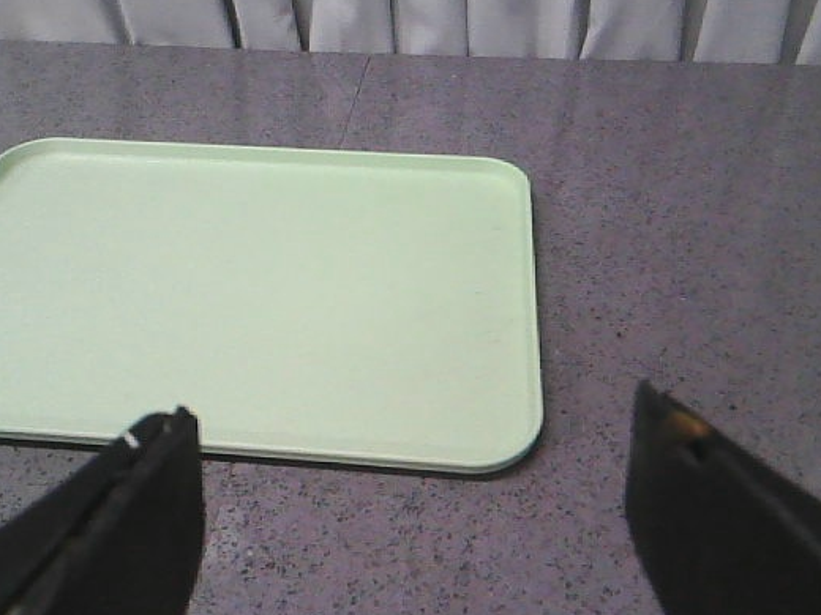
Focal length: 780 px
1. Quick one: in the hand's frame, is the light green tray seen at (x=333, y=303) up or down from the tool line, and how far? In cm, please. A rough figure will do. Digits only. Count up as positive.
-11
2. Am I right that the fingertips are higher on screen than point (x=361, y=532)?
yes
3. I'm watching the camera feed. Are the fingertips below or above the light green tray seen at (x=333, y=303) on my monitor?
below
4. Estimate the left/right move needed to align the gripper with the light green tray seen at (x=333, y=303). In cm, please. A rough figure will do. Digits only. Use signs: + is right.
-4
